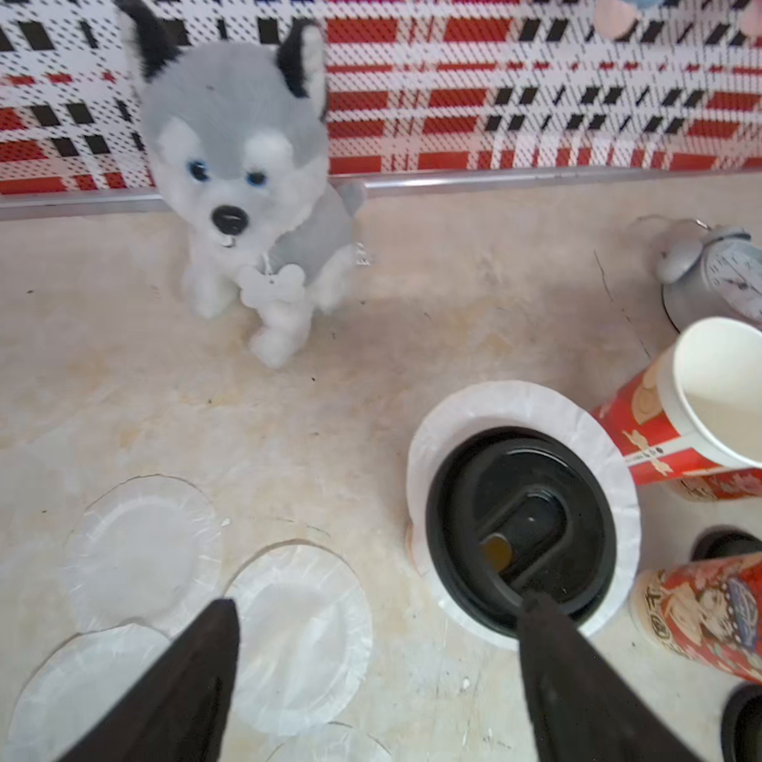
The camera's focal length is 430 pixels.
Input: The husky plush seen at (235, 185) — how much sideways and how much up or down to line up?
(1) left by 8.7 centimeters / down by 6.7 centimeters
(2) right by 8.7 centimeters / up by 6.7 centimeters
(3) right by 8.7 centimeters / down by 6.7 centimeters
(4) left by 8.7 centimeters / up by 6.7 centimeters
Output: 4
Input: How far should you strafe to line up with the black lid seen at (519, 521)?
(1) right by 6.5 centimeters
(2) left by 6.5 centimeters
Output: 1
Input: how much further forward from the jaw tips to the black lid seen at (519, 521)
(1) 4.5 centimeters
(2) 8.4 centimeters
(3) 2.4 centimeters
Output: 2
